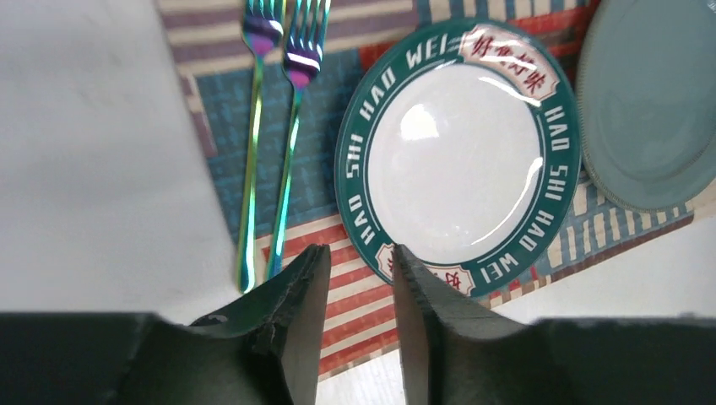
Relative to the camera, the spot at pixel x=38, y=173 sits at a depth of 19.9 cm.
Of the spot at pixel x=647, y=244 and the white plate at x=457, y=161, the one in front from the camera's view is the white plate at x=457, y=161.
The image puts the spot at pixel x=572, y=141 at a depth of 28.2 cm.
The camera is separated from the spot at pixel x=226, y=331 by 6.3 cm.
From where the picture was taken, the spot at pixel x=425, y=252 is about 27.5 cm away.
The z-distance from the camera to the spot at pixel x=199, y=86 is 21.2 cm.
